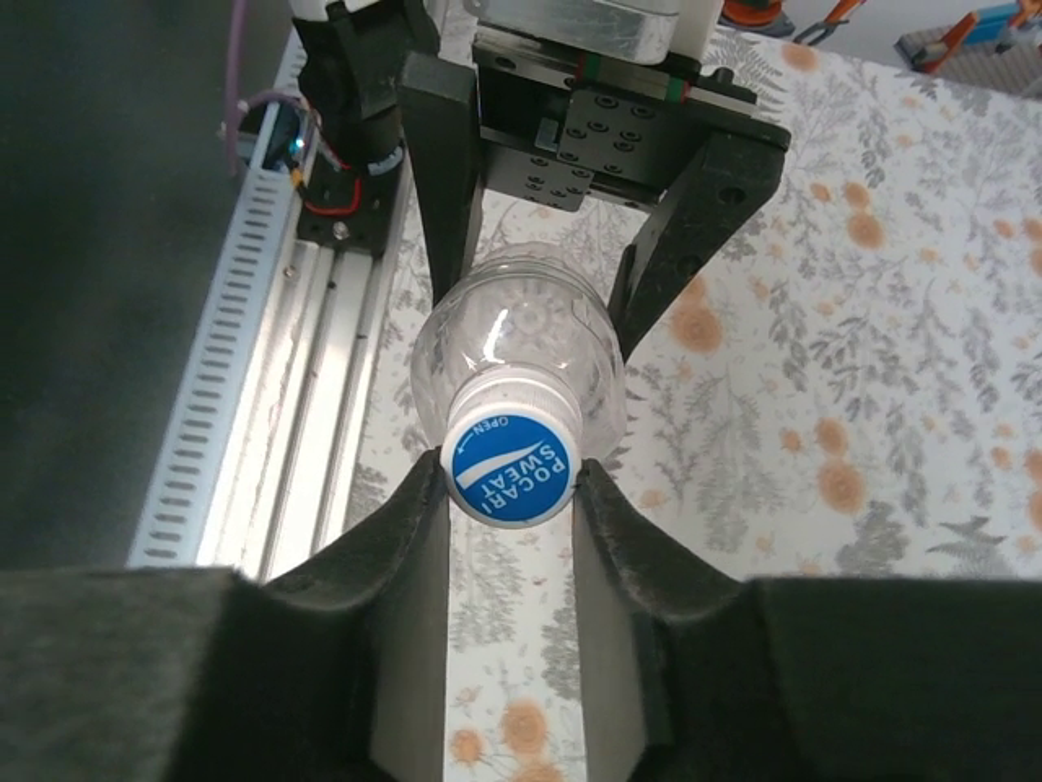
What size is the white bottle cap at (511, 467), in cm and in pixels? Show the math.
Physical size ≈ 3.6 cm
Edge pixels: (511, 367), (511, 528)
Size in pixels = 528 − 367 = 161 px
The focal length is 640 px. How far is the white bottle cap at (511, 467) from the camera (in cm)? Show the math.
Depth = focal length × physical size ÷ size in pixels = 640 × 3.6 ÷ 161 = 14.3 cm
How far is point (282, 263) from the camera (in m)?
0.495
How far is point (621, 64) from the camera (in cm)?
16.9
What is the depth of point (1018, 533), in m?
0.529
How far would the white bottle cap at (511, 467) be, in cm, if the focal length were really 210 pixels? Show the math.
Depth = focal length × physical size ÷ size in pixels = 210 × 3.6 ÷ 161 = 4.7 cm
